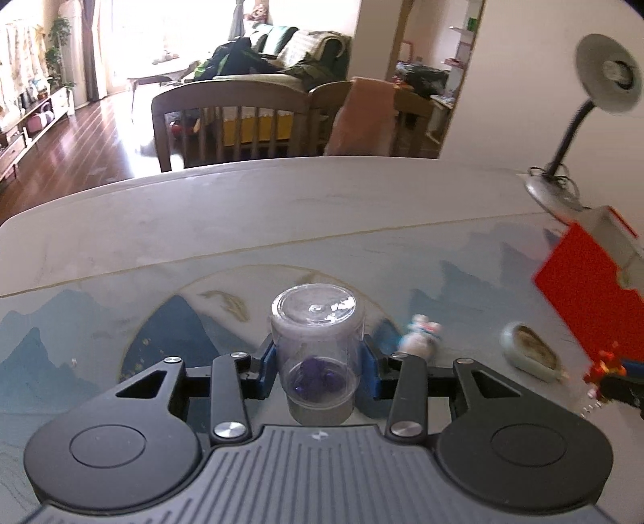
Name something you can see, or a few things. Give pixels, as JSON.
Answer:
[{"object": "red box", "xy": [584, 282]}, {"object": "patterned glass table", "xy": [241, 242]}, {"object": "clear plastic jar", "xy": [318, 323]}]

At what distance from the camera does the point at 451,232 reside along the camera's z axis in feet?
1.184

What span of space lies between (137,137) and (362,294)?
263.0 centimetres

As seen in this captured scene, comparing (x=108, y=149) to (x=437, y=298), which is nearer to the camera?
(x=437, y=298)

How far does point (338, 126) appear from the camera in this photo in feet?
2.764

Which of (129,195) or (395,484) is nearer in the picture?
(395,484)

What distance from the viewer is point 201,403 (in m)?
0.179

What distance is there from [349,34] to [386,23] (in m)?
0.254

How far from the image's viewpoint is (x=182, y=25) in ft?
8.941

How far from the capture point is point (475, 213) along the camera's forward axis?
0.405m

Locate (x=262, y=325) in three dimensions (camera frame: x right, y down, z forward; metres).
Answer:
(-0.046, 0.045, 0.238)

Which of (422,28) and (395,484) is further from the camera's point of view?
(422,28)

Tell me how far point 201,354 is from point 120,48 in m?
4.668

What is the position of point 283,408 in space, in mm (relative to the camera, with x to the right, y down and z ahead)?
(-25, 97, 194)

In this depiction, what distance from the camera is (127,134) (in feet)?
6.886

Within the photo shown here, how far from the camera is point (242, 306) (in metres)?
0.246

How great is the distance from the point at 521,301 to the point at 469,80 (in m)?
0.959

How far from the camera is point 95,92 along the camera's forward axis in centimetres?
271.8
